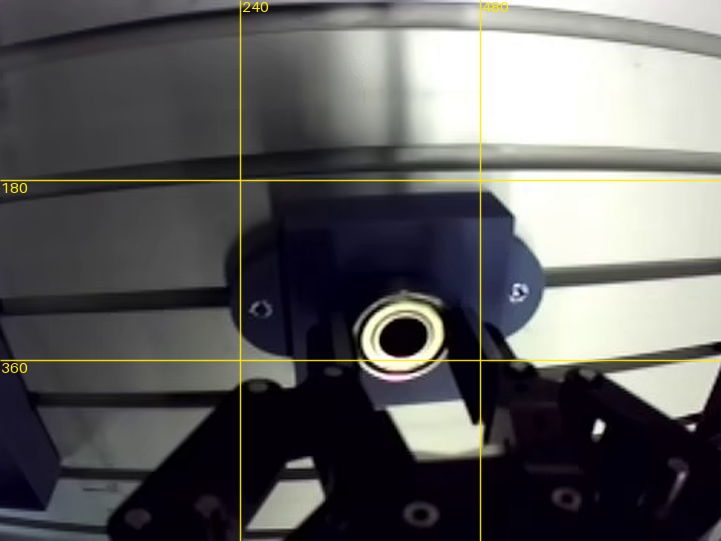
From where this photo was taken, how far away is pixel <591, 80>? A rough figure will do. 18 cm.
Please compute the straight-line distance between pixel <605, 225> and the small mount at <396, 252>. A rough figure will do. 9 cm.
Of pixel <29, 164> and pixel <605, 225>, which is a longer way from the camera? Pixel <605, 225>.
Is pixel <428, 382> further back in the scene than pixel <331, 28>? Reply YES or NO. YES.
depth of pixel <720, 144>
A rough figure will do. 20 cm.
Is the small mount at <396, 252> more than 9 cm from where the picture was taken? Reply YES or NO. YES.
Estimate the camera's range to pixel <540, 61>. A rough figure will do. 18 cm.
